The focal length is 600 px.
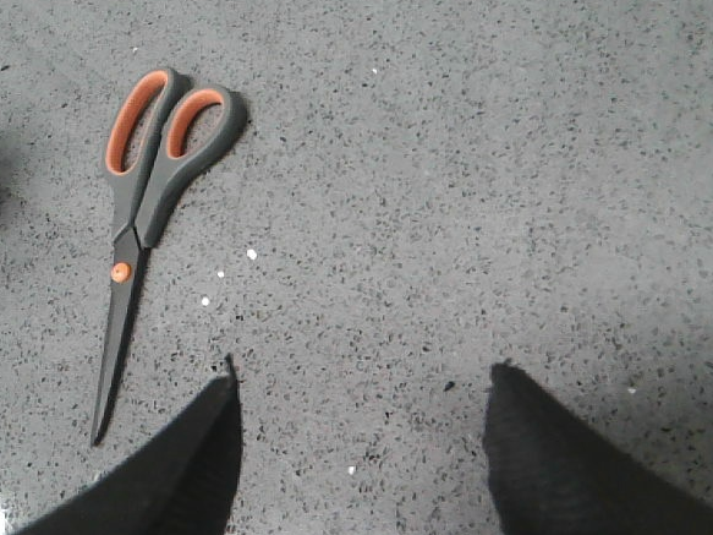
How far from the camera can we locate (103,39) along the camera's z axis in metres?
0.39

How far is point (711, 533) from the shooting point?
63 millimetres

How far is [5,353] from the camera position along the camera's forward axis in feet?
1.04

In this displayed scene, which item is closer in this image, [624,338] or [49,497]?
[624,338]

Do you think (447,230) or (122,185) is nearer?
(447,230)

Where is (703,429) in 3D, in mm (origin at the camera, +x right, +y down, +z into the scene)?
(117, 54, 203)

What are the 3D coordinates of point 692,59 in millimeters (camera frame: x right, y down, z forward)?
(143, -88, 251)

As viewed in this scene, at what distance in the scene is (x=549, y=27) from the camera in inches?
11.06

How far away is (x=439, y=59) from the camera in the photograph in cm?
29.5

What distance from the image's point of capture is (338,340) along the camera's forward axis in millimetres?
257

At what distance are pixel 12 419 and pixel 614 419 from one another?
273mm

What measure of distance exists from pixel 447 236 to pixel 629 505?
0.633 ft

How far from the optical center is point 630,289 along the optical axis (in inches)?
8.90

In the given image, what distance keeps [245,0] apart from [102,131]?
0.376 ft

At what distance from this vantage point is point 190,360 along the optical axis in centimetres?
27.8

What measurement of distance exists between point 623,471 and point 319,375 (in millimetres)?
184

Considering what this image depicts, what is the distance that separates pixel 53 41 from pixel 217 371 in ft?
0.90

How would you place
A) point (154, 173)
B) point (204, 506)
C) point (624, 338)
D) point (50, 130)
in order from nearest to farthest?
1. point (204, 506)
2. point (624, 338)
3. point (154, 173)
4. point (50, 130)

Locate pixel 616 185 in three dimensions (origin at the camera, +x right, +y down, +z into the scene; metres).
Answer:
(0.106, -0.033, 0.242)

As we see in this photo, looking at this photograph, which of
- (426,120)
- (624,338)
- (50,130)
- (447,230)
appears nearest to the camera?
(624,338)

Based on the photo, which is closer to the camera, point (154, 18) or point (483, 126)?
point (483, 126)

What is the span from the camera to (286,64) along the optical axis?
0.33 meters
